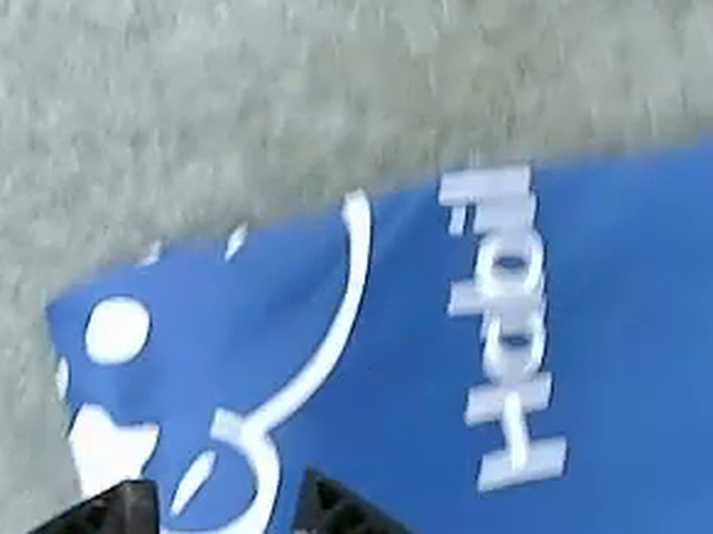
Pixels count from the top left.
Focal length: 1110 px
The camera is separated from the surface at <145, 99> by 23.6 cm.
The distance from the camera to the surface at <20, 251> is 22.4 cm.
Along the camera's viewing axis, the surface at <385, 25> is 25.0 cm out.
